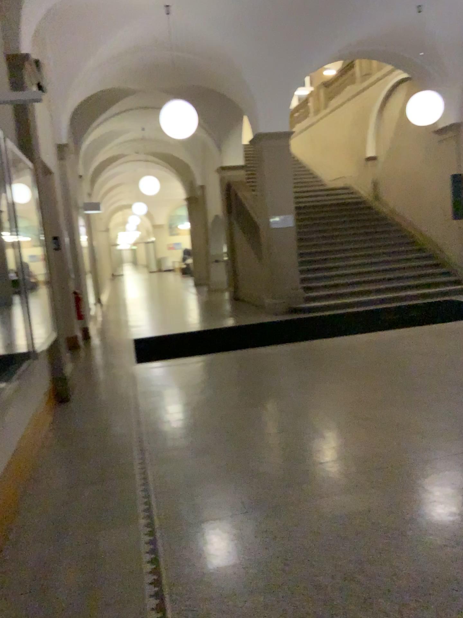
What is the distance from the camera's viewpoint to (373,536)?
236 centimetres

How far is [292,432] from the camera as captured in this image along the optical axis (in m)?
3.72

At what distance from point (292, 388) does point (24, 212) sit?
9.26 ft

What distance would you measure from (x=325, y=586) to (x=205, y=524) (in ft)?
2.39

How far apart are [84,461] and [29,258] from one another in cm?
143

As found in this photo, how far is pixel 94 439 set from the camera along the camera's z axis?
3883 mm

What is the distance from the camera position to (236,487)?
292 centimetres

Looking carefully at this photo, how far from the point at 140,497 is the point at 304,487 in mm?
919

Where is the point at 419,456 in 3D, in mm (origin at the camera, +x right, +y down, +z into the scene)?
(1148, 934, 3135)

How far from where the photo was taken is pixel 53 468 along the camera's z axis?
11.2ft

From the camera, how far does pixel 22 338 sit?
130 inches

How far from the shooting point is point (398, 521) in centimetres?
246

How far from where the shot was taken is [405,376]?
484 centimetres

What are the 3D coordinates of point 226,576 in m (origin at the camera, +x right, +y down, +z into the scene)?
(-0.02, 1.14, 2.15)

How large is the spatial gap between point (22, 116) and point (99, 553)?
12.8 ft

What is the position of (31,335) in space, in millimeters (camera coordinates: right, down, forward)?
(-1389, 232, 3604)

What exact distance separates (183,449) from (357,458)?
1165mm

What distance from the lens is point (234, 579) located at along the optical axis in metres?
2.13
